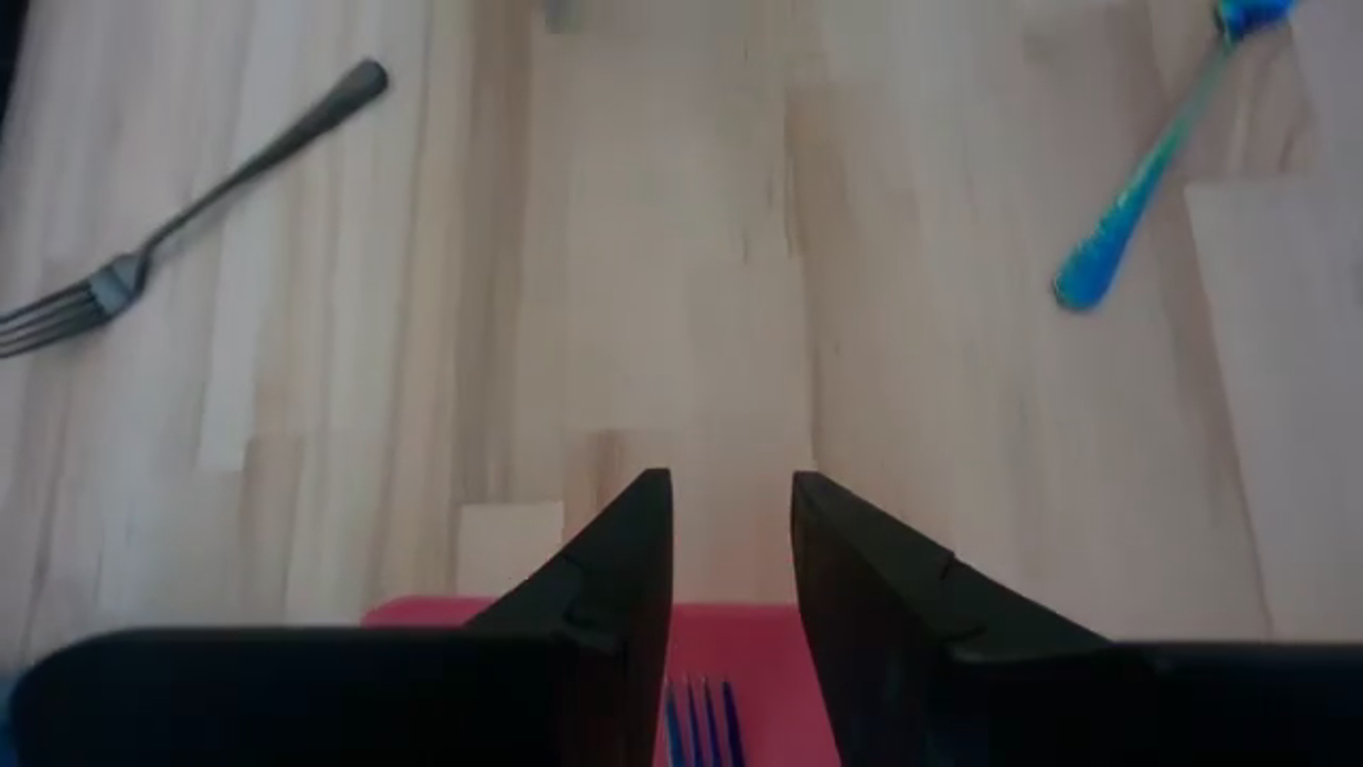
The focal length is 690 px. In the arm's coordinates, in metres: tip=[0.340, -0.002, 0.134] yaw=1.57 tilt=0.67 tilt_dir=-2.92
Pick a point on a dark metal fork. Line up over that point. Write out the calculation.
Dark metal fork: pixel (81, 307)
Going straight down, the gripper lands at: (786, 562)
Gap right in the image ≈ -0.307 m
Gap up in the image ≈ 0.113 m
Image right, in the arm's axes = (cos(yaw), sin(yaw)) = (cos(1.57), sin(1.57)) = (0.001, 1.000)
Image up, in the arm's axes = (-sin(yaw), cos(yaw)) = (-1.000, 0.001)
Move = gap right × image right + gap up × image up = -0.307 × (0.001, 1.000) + 0.113 × (-1.000, 0.001) = (-0.113, -0.307) m
Target = tip + move = (0.340, -0.002) + (-0.113, -0.307) = (0.227, -0.309) m
Distance to move = √((-0.113)² + (-0.307)²) = 0.327 m
Already lined up (within 0.02 m)? 0.327 ≥ 0.02, so no
